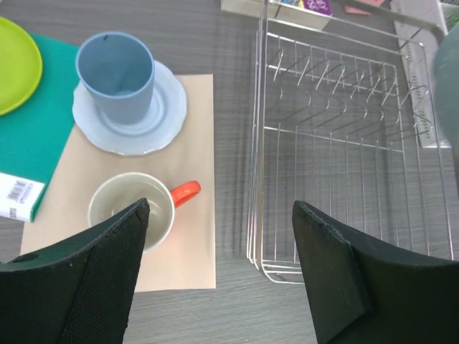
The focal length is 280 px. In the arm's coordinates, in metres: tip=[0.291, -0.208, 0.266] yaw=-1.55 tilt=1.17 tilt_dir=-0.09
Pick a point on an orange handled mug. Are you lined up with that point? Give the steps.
Orange handled mug: pixel (123, 189)
Where the gripper would land if lowered straight down: (179, 235)
Gap right in the picture ≈ -0.068 m
Gap up in the picture ≈ 0.042 m
Picture right, in the arm's axes = (cos(yaw), sin(yaw)) = (cos(-1.55), sin(-1.55)) = (0.021, -1.000)
Picture up, in the arm's axes = (-sin(yaw), cos(yaw)) = (1.000, 0.021)
Move = gap right × picture right + gap up × picture up = -0.068 × (0.021, -1.000) + 0.042 × (1.000, 0.021) = (0.041, 0.069) m
New position = tip + move = (0.291, -0.208) + (0.041, 0.069) = (0.332, -0.139) m
Distance to move = √(0.041² + 0.069²) = 0.080 m
Lined up (within 0.02 m)? 0.080 ≥ 0.02, so no
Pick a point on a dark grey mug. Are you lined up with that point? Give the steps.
Dark grey mug: pixel (115, 64)
Where the gripper would land if lowered straight down: (179, 235)
Gap right in the picture ≈ -0.092 m
Gap up in the picture ≈ 0.194 m
Picture right, in the arm's axes = (cos(yaw), sin(yaw)) = (cos(-1.55), sin(-1.55)) = (0.021, -1.000)
Picture up, in the arm's axes = (-sin(yaw), cos(yaw)) = (1.000, 0.021)
Move = gap right × picture right + gap up × picture up = -0.092 × (0.021, -1.000) + 0.194 × (1.000, 0.021) = (0.192, 0.096) m
New position = tip + move = (0.291, -0.208) + (0.192, 0.096) = (0.483, -0.112) m
Distance to move = √(0.192² + 0.096²) = 0.215 m
Lined up (within 0.02 m)? 0.215 ≥ 0.02, so no
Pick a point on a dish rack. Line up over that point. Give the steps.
Dish rack: pixel (338, 132)
Where the gripper would land if lowered straight down: (179, 235)
Gap right in the picture ≈ 0.265 m
Gap up in the picture ≈ 0.178 m
Picture right, in the arm's axes = (cos(yaw), sin(yaw)) = (cos(-1.55), sin(-1.55)) = (0.021, -1.000)
Picture up, in the arm's axes = (-sin(yaw), cos(yaw)) = (1.000, 0.021)
Move = gap right × picture right + gap up × picture up = 0.265 × (0.021, -1.000) + 0.178 × (1.000, 0.021) = (0.184, -0.261) m
New position = tip + move = (0.291, -0.208) + (0.184, -0.261) = (0.475, -0.469) m
Distance to move = √(0.184² + (-0.261)²) = 0.319 m
Lined up before moving (within 0.02 m)? 0.319 ≥ 0.02, so no
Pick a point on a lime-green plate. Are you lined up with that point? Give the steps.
Lime-green plate: pixel (21, 64)
Where the gripper would land if lowered straight down: (179, 235)
Gap right in the picture ≈ -0.216 m
Gap up in the picture ≈ 0.213 m
Picture right, in the arm's axes = (cos(yaw), sin(yaw)) = (cos(-1.55), sin(-1.55)) = (0.021, -1.000)
Picture up, in the arm's axes = (-sin(yaw), cos(yaw)) = (1.000, 0.021)
Move = gap right × picture right + gap up × picture up = -0.216 × (0.021, -1.000) + 0.213 × (1.000, 0.021) = (0.208, 0.220) m
New position = tip + move = (0.291, -0.208) + (0.208, 0.220) = (0.499, 0.012) m
Distance to move = √(0.208² + 0.220²) = 0.303 m
Lined up (within 0.02 m)? 0.303 ≥ 0.02, so no
